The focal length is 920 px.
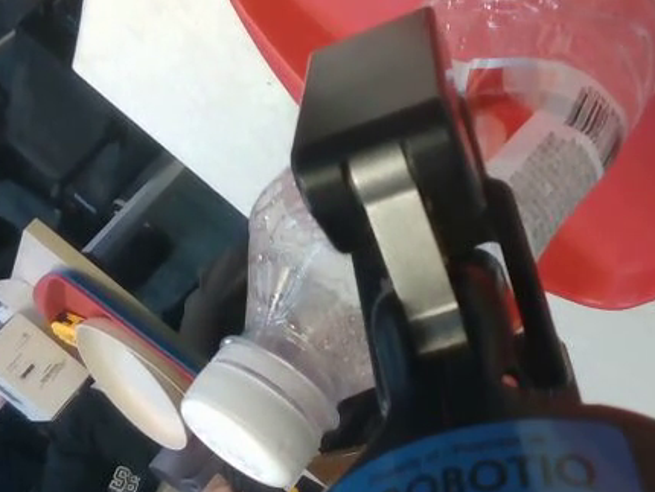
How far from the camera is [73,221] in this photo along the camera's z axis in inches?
81.40

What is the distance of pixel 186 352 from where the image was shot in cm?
121.3

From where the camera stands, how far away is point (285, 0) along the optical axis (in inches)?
17.40

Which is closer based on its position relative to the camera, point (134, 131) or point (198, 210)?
point (134, 131)

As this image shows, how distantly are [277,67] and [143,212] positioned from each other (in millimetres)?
1166

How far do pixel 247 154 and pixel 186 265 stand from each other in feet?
7.793

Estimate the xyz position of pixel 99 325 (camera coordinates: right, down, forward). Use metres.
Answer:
(-0.302, 0.105, 1.228)

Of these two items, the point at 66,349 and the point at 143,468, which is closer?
the point at 66,349

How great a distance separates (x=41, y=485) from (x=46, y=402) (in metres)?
0.500

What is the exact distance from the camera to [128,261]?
2840 millimetres

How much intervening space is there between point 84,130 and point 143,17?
989 mm

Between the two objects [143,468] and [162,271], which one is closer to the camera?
[143,468]

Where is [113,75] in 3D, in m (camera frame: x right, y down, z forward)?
(-0.140, -0.111, 0.614)

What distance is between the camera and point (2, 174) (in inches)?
114.12

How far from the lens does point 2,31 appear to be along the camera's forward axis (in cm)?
247.4

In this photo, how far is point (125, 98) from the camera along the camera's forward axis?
2.058 ft

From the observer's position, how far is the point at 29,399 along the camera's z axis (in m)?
1.357
